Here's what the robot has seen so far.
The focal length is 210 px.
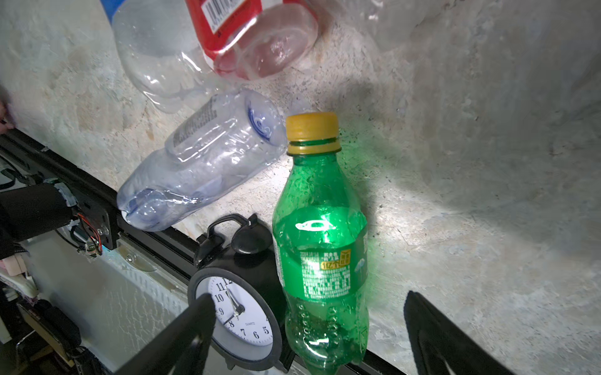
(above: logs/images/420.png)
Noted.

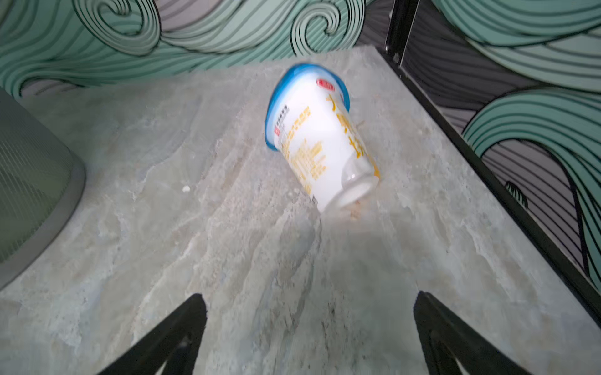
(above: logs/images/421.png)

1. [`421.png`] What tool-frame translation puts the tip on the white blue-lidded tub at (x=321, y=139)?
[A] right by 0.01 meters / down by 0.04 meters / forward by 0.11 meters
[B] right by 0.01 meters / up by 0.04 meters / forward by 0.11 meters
[B] right by 0.01 meters / up by 0.04 meters / forward by 0.11 meters
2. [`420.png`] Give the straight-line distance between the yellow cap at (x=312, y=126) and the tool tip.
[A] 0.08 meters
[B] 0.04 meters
[A] 0.08 meters
